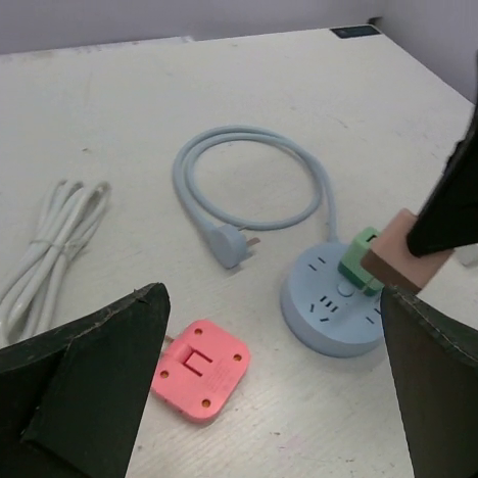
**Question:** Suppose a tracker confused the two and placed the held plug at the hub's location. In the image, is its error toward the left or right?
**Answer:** left

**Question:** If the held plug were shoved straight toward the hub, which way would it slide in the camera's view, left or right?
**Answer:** left

